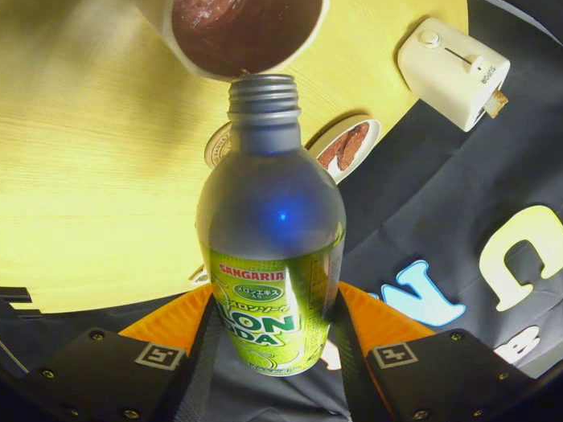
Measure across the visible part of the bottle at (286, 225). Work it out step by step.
True size ≈ 5.7 cm
Edges: (196, 225), (344, 225)
Size in pixels = 344 − 196 = 148 px
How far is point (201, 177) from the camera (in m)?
0.365
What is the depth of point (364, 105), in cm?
45.4
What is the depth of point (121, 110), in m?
0.214
